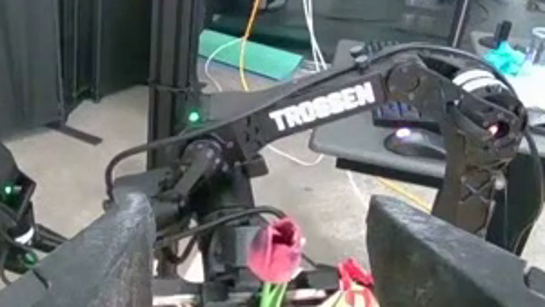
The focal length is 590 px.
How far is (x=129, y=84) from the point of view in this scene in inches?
120.84

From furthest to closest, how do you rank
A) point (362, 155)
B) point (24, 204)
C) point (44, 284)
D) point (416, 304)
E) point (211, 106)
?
1. point (362, 155)
2. point (24, 204)
3. point (211, 106)
4. point (416, 304)
5. point (44, 284)

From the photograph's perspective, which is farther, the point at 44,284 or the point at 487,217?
the point at 487,217

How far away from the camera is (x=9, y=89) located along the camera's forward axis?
241.7cm

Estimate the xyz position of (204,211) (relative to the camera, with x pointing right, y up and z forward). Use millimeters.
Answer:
(-66, -55, 566)

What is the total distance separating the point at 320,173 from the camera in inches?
102.82

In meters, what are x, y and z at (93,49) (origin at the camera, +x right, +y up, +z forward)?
(-0.884, 0.511, 2.809)

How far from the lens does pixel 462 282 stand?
7.7cm

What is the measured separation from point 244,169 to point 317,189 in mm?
1957

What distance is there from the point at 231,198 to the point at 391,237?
469mm

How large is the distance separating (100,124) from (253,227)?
7.940ft

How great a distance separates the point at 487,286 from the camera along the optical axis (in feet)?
0.241

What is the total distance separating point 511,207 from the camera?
3.644ft

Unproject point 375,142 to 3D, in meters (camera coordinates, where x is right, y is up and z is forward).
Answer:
(0.191, 0.023, 1.143)

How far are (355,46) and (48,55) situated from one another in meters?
1.549

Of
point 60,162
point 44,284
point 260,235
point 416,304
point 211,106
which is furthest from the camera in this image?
point 60,162

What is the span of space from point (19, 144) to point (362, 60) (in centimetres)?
233.6

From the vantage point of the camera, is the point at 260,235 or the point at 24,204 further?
the point at 24,204

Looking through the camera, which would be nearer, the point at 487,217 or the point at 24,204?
the point at 487,217

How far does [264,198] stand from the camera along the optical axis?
7.872ft

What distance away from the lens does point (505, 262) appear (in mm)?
80

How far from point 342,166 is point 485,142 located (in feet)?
1.950

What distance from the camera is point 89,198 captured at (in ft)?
7.451
